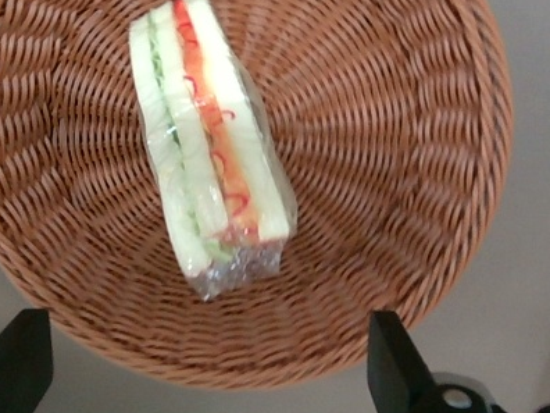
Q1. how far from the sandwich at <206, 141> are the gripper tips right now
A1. Roughly 8.8 cm.

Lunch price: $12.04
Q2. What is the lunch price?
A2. $12.04

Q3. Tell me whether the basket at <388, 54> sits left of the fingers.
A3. Nope

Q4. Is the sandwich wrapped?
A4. Yes, it is in clear plastic wrap.

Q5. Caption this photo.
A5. Wrapped sandwich in a round woven basket

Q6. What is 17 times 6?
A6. 17 times 6 is 102.

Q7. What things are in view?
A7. Sandwich, plastic wrap, woven basket, black gripper fingers, grey surface

